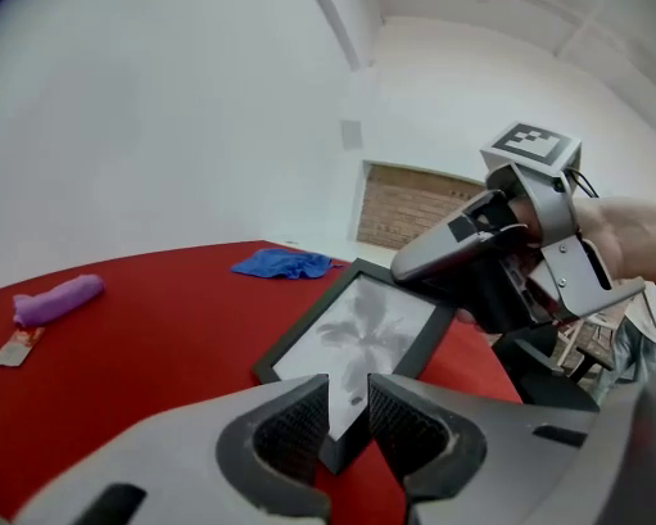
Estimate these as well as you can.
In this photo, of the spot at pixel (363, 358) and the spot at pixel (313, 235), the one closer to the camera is the spot at pixel (363, 358).
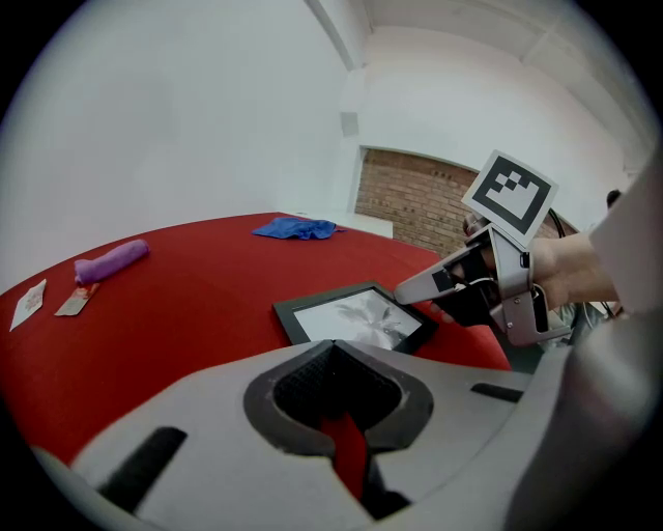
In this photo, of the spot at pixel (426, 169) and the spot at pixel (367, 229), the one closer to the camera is the spot at pixel (367, 229).
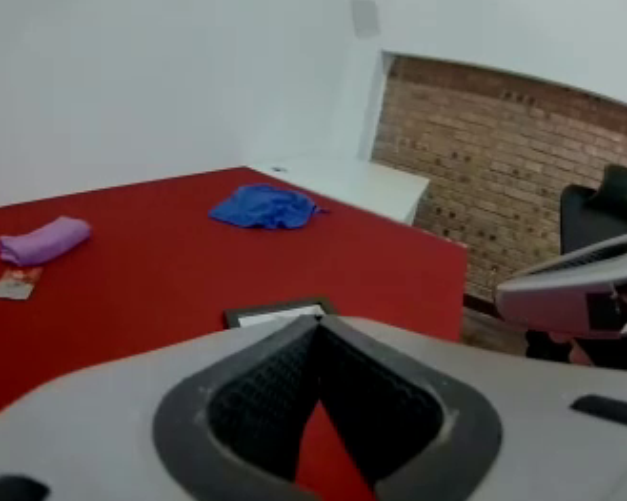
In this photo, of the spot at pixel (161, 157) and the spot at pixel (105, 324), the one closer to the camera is the spot at pixel (105, 324).
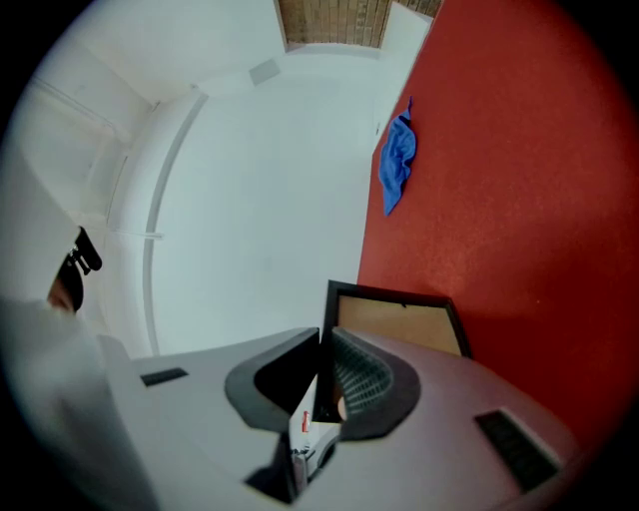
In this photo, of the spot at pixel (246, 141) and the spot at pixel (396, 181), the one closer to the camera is the spot at pixel (396, 181).
